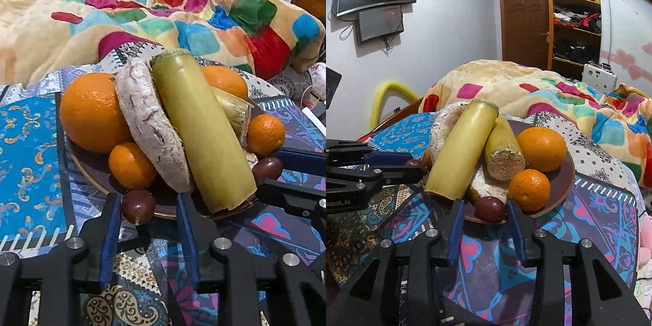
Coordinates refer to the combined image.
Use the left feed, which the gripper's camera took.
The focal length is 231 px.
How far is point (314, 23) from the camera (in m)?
0.471
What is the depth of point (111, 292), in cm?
11.4
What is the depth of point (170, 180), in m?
0.137
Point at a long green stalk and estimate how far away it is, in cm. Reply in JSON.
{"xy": [203, 132], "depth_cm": 13.1}
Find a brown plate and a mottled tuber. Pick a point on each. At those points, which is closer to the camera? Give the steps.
Brown plate: pixel (89, 168), depth ≈ 15.6 cm
Mottled tuber: pixel (155, 124), depth ≈ 12.5 cm
Compare the depths: 12.5 < 15.6
Closer to the camera: mottled tuber
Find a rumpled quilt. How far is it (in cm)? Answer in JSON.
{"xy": [36, 27], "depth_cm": 40.3}
